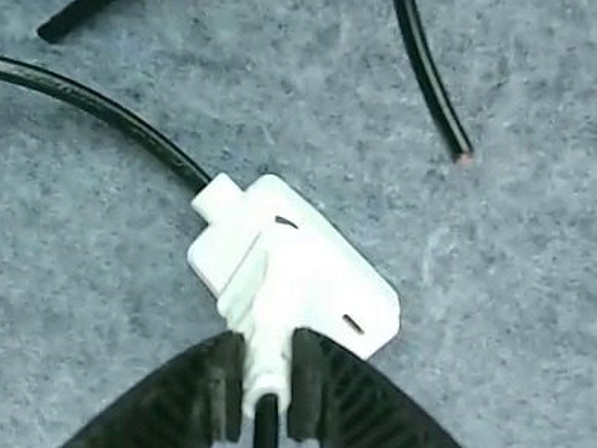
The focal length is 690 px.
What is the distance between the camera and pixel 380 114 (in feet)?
0.575

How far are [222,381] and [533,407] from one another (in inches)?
4.68

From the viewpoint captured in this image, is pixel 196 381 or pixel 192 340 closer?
pixel 196 381

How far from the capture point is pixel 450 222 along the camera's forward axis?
7.15 inches

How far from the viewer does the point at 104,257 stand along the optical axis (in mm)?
201

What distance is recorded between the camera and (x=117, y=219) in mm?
197

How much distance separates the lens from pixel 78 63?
185 mm

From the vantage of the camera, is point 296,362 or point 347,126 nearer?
point 296,362

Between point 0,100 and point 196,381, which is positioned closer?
point 196,381

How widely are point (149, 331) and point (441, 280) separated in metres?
0.087

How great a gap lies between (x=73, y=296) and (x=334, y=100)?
0.318ft

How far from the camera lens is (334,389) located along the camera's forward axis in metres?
0.112

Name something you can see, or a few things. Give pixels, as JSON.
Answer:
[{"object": "outlet socket", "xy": [328, 289]}]

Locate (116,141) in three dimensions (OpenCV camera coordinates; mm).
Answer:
(-49, -22, 190)

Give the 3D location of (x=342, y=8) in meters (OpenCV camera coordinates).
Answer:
(0.011, -0.053, 0.169)

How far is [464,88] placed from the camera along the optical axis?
0.169 metres

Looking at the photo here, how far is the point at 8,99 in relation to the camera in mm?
191

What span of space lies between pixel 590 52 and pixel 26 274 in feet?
0.542
